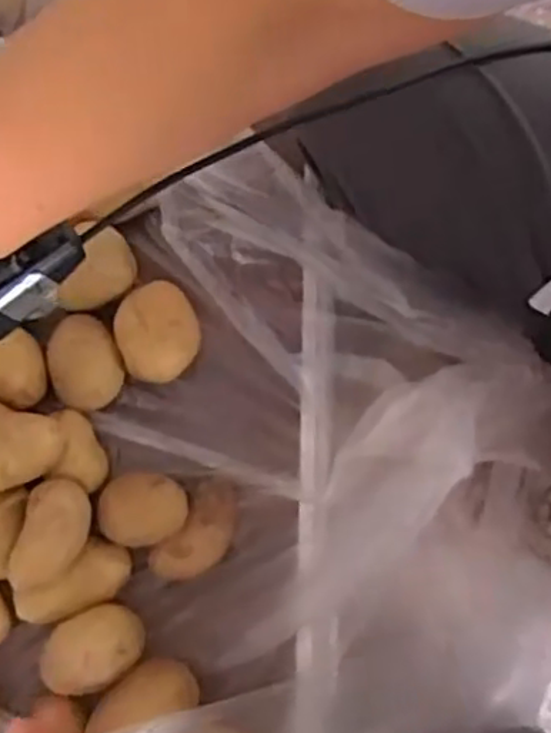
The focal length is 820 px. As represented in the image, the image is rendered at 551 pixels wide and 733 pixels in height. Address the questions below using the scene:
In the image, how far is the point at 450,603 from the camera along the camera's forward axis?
61.9 centimetres

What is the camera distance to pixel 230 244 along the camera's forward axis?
593 mm

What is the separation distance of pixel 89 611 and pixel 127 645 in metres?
0.032

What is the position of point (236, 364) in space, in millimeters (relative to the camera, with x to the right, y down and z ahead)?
(-29, -3, 610)

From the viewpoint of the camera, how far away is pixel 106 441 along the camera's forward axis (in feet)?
1.890

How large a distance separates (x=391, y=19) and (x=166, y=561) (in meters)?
0.378

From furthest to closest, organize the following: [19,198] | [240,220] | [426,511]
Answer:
1. [240,220]
2. [426,511]
3. [19,198]

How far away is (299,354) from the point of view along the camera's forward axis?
58.3 centimetres

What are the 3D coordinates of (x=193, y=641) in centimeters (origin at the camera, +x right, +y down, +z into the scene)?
(-5.4, 17.8, 55.0)

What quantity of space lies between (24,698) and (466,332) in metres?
0.378

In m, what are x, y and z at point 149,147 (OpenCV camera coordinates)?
(-0.053, -0.093, 0.342)

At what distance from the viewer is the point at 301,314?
60.1 cm

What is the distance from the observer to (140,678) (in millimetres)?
528

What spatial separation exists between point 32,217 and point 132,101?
0.080 meters

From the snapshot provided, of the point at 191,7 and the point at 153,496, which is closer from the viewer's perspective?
the point at 191,7

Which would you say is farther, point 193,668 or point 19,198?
point 193,668

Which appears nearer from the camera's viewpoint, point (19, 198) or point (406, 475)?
point (19, 198)

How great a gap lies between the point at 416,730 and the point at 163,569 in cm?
19.1

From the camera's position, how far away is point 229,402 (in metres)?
0.599

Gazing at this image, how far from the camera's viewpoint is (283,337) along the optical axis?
0.590 m

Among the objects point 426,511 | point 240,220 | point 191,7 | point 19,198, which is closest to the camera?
point 191,7

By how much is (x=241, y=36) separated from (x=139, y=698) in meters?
0.397

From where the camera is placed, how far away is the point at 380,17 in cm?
30.0
